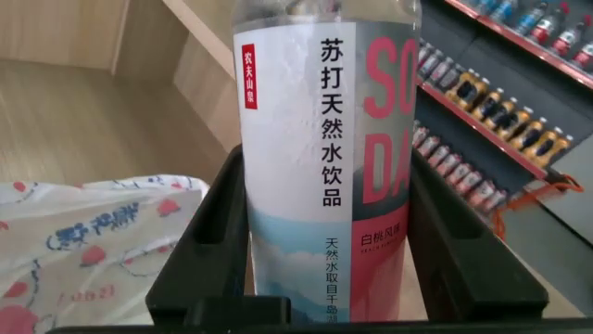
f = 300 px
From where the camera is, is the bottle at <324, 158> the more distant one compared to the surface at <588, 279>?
no
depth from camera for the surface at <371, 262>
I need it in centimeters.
8.9 centimeters
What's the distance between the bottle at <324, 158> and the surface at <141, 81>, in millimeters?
756 millimeters
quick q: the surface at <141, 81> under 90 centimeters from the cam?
yes
